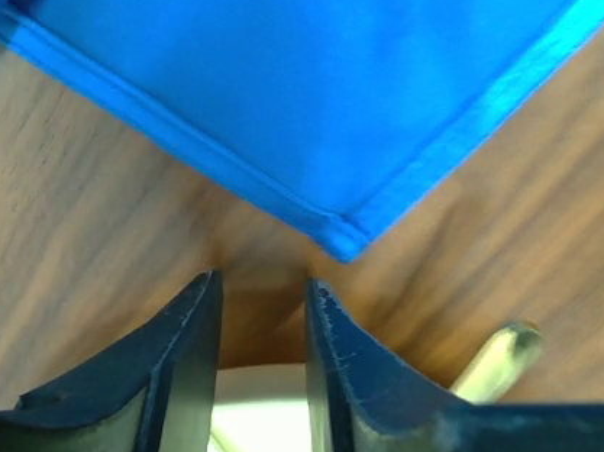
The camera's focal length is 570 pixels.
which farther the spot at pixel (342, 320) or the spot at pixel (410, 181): the spot at pixel (410, 181)
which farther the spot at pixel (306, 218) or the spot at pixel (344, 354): the spot at pixel (306, 218)
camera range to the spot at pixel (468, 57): 12 cm
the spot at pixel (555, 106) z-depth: 13 cm
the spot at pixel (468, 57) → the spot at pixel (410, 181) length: 3 cm
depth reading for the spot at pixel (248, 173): 13 cm
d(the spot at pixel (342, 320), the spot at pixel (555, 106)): 7 cm
